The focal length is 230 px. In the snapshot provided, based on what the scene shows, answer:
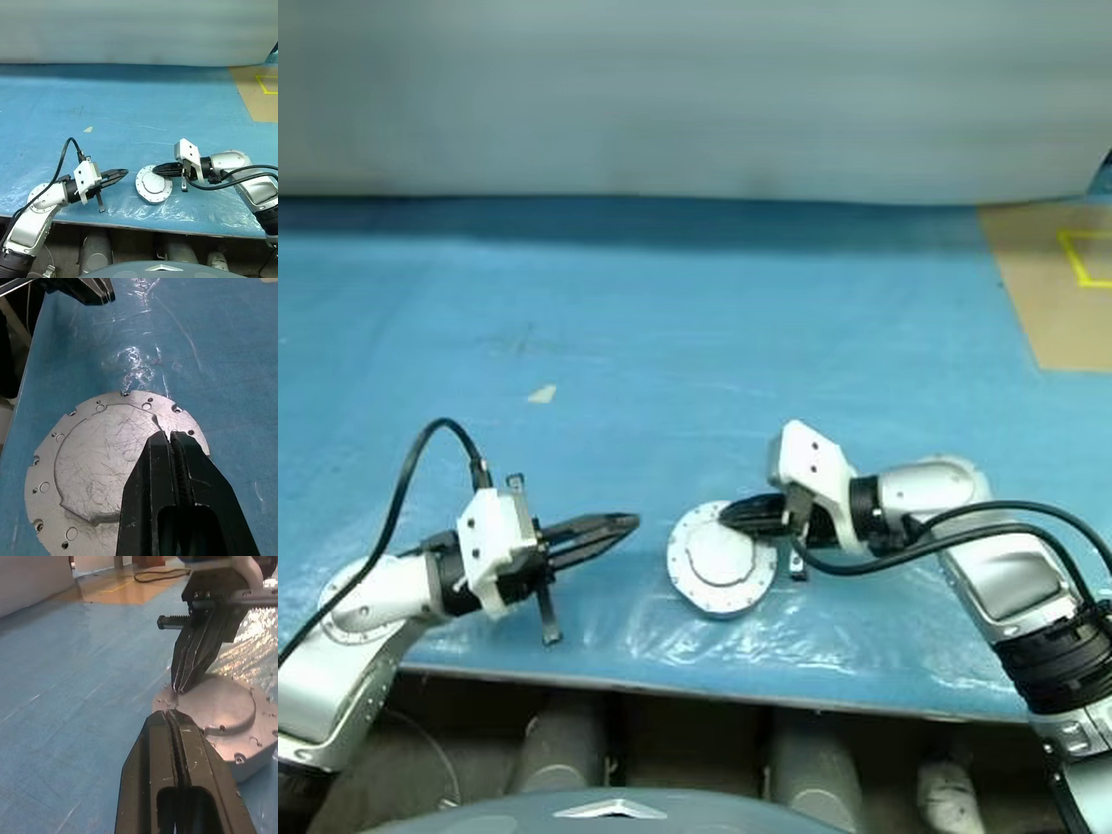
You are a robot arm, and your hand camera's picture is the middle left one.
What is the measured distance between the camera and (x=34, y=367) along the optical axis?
0.754ft

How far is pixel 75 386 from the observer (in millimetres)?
209

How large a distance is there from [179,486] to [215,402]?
12.8 centimetres

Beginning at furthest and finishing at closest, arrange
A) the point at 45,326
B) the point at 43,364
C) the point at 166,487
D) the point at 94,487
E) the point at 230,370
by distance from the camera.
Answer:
1. the point at 45,326
2. the point at 43,364
3. the point at 230,370
4. the point at 94,487
5. the point at 166,487

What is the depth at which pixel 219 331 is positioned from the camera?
0.231 metres

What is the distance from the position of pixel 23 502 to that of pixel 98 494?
0.221 feet

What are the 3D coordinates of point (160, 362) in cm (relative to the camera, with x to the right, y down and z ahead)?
(2.1, -5.2, 21.5)

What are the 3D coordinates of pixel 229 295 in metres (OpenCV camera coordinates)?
(0.106, -0.143, 0.266)

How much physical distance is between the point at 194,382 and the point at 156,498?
0.150m

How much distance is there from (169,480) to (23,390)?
0.192 m

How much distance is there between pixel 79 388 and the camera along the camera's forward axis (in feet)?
0.678

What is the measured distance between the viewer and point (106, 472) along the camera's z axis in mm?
129

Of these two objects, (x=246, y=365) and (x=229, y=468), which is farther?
(x=246, y=365)

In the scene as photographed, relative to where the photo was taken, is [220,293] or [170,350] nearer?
[170,350]

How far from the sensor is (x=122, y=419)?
5.93 inches

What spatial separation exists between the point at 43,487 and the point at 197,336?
19.3 cm

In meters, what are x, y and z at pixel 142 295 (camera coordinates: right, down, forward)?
(0.004, -0.154, 0.287)

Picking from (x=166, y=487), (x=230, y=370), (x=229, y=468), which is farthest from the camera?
(x=230, y=370)

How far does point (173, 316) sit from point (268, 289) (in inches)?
4.72

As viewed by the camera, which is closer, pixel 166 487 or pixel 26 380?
pixel 166 487

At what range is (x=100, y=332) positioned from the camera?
0.831ft

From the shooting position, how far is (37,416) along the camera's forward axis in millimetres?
195

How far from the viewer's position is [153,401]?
0.154 m
